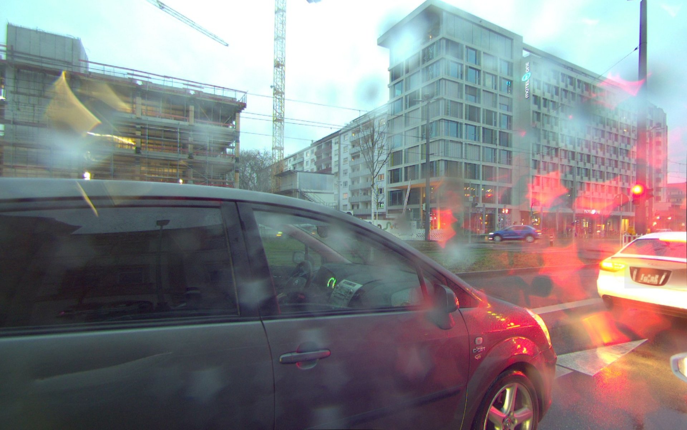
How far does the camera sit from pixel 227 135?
4585 cm

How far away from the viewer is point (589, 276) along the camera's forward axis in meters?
5.77

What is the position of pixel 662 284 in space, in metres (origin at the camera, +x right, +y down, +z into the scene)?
(4.50, 0.91, 5.00)

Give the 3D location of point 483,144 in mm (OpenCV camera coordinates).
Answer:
(23384, -11882, 60004)

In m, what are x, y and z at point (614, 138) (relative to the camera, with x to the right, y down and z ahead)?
(59.99, -16.96, 78.78)

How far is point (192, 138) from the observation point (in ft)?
154

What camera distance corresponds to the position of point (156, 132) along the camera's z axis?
146 ft

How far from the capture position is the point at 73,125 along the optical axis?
3479 centimetres

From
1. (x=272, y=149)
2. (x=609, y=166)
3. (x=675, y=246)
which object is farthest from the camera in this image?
(x=609, y=166)

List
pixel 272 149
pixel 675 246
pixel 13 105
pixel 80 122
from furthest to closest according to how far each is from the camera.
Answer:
pixel 272 149, pixel 80 122, pixel 13 105, pixel 675 246

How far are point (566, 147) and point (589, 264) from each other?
76.0 metres

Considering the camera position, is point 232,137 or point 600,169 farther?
point 600,169

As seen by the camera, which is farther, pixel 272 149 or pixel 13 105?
pixel 272 149

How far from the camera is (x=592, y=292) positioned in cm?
577

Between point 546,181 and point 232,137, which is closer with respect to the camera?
point 232,137

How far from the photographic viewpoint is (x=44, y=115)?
3508 cm

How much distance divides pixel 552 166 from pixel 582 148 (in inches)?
447

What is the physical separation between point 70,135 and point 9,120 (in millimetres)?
4560

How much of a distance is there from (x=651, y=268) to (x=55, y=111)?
46.8 m

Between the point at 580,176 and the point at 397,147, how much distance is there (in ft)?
129

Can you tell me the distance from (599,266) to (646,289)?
688mm

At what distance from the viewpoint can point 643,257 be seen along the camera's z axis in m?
5.22

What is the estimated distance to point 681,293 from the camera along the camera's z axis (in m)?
4.79
